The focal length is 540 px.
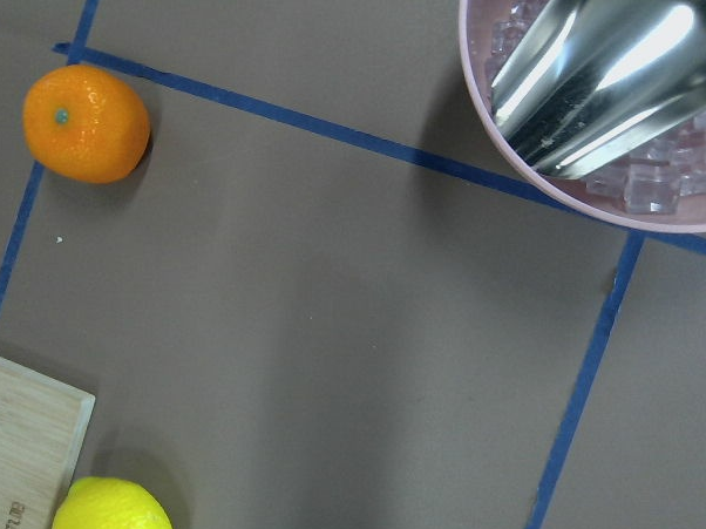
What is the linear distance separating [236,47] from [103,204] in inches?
5.69

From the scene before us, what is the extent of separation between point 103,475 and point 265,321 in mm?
163

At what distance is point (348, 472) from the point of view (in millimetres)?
363

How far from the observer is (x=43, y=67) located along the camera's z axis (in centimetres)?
38.9

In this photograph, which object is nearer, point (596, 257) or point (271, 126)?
point (596, 257)

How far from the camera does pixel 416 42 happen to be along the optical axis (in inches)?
14.00

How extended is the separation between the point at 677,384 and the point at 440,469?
0.157 metres

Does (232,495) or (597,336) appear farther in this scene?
(232,495)

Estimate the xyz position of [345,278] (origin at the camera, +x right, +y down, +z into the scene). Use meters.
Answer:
(-0.005, 0.009, 0.363)

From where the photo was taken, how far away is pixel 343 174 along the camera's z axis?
1.189 ft

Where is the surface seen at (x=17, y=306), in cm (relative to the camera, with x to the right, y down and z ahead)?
(-24.4, 3.1, 39.3)

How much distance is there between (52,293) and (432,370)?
27.5cm

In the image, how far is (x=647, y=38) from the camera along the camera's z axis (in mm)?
264

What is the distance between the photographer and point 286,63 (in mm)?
367

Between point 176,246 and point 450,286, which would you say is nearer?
point 450,286

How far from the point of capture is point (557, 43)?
27.2cm

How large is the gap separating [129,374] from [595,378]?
1.026ft

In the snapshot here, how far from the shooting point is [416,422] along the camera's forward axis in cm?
35.7

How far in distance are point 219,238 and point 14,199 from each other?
158 millimetres

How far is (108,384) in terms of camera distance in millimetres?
384

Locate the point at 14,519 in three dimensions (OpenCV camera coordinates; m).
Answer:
(-0.239, 0.180, 0.382)
